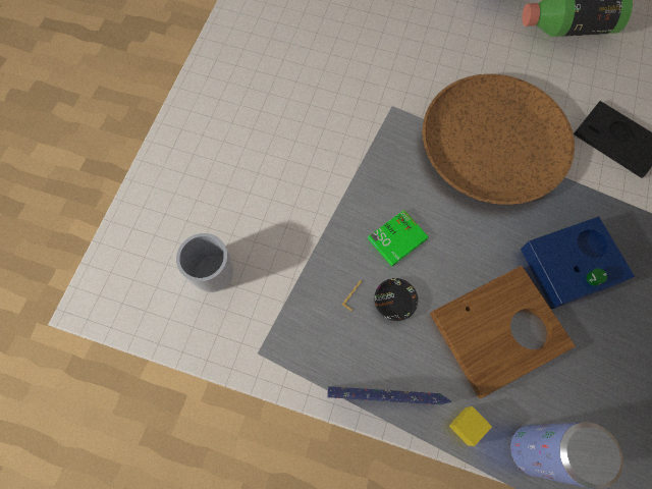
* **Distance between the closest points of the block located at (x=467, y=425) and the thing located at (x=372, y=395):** 21 mm
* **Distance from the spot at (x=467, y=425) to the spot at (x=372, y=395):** 108 mm
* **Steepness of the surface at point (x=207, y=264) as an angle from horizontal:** 1°
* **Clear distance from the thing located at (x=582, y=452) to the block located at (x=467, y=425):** 30 mm
